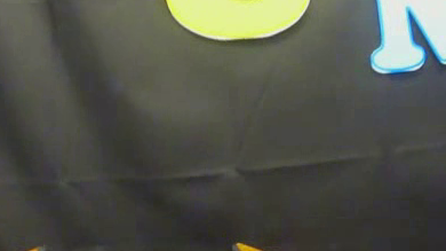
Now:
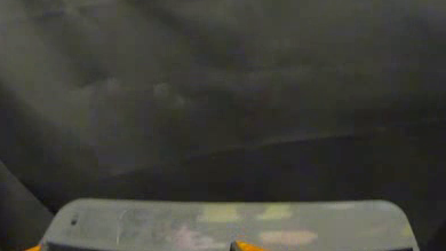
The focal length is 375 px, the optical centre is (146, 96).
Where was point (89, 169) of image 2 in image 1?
out of view
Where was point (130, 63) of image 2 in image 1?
[116, 235]
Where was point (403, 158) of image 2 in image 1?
out of view
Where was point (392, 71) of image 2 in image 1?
[385, 245]
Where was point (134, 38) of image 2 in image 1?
[122, 212]
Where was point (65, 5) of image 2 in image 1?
[58, 174]
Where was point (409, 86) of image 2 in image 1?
out of view
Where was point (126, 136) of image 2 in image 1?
out of view
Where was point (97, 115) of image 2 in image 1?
out of view
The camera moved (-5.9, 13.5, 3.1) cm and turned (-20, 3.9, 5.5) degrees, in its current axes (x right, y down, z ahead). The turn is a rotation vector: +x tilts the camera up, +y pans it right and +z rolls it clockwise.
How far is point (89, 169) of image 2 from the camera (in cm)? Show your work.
Same point in image 1: out of view, so can't triangulate
Estimated depth ≈ 76.3 cm
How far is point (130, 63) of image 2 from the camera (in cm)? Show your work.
Same point in image 1: (116, 235)
Lens distortion: too large to triangulate
Estimated depth ≈ 70.4 cm
